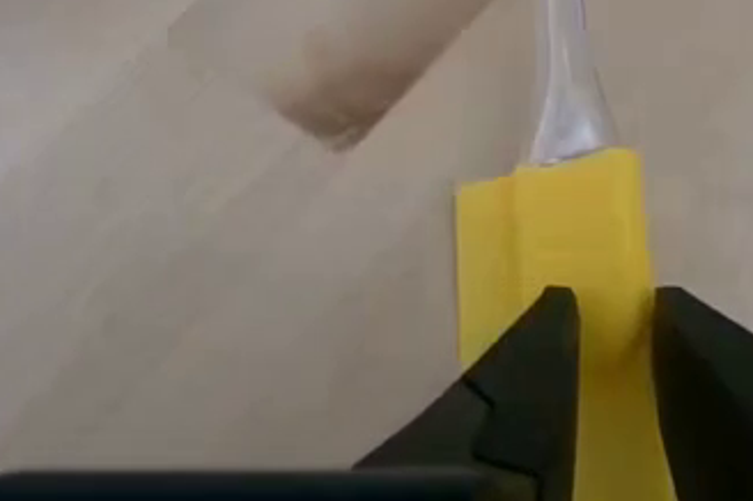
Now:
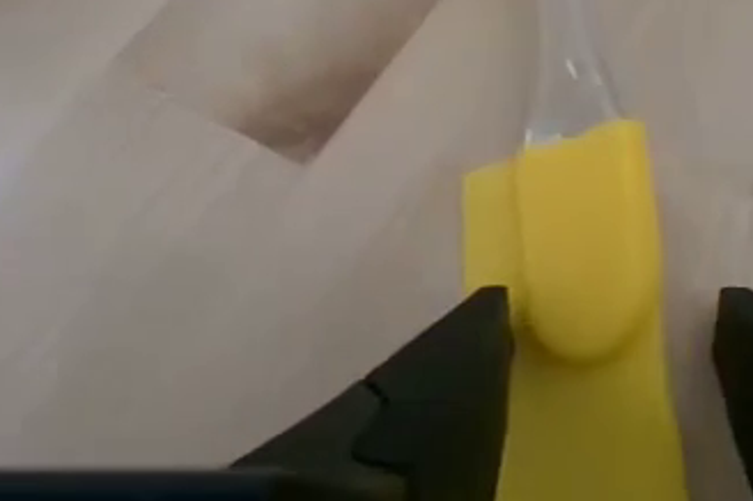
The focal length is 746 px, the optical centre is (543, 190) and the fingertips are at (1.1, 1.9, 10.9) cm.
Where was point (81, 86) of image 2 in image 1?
[125, 52]
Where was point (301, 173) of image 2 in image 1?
[338, 164]
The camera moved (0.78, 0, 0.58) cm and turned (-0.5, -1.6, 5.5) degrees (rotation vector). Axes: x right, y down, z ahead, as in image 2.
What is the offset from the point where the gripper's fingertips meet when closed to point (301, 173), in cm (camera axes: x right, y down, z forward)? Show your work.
Same point in image 1: (338, 164)
Lens distortion: small
With the camera's turn undone = (338, 164) rotated by (0.5, 1.6, -5.5) degrees = (358, 176)
Parallax in x = 358 - 301 = 57 px
Pixels from centre = 358 - 543 = -185 px
Depth = (focal length × move right - pixels from centre × move ahead) / parallax = (746 × 0.78 - (-185) × 0.58) / 57 = (581.88 - (-107.3)) / 57 = 689.18 / 57 = 12.1 cm
Right of the camera = (x - centre x) × depth / focal length = (301 - 543) × 12.1 / 746 = -3.9 cm
Down from the camera = (y - centre y) × depth / focal length = (173 - 190) × 12.1 / 746 = -0.3 cm
Offset = (right, down, depth) - fingertips = (-3.9, -0.3, 12.1) - (1.1, 1.9, 10.9) = (-5.0, -2.2, 1.2) cm
Between the fingers? no
